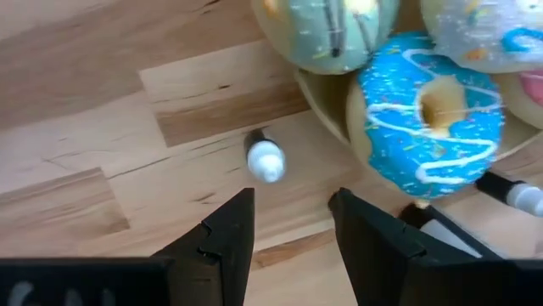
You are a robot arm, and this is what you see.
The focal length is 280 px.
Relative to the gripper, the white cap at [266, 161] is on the left.
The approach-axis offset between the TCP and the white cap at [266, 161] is 2.1 centimeters.
